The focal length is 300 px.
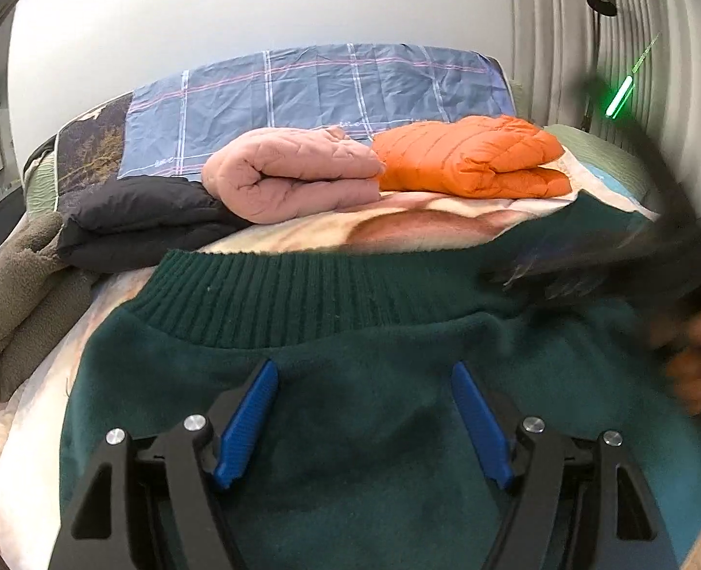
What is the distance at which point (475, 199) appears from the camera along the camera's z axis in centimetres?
34.4

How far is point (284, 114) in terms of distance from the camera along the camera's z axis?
873mm

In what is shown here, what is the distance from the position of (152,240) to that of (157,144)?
802 millimetres

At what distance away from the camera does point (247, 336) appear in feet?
0.46

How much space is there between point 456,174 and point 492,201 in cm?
5.8

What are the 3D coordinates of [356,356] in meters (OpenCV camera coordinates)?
(0.002, 0.031, 0.128)

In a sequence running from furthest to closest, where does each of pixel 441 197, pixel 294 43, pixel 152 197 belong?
pixel 294 43, pixel 441 197, pixel 152 197

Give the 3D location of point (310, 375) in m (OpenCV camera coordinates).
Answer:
(-0.017, 0.038, 0.122)

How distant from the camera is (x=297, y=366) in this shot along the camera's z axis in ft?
0.41

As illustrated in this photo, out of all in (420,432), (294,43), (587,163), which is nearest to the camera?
(420,432)

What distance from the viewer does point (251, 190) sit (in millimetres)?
303

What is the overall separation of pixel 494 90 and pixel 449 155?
1.04 m

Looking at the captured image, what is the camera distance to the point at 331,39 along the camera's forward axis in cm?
92.2

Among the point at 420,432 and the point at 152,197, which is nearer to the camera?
the point at 420,432

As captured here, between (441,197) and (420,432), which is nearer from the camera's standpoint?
(420,432)

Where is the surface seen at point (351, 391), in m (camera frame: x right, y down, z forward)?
(0.000, 0.043, 0.117)

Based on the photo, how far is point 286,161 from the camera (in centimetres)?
30.9

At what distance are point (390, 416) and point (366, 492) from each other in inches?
1.28

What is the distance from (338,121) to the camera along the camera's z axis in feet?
2.96

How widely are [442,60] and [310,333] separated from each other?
1.32 m

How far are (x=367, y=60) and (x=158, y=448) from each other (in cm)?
123.8

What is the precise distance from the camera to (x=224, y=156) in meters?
0.31
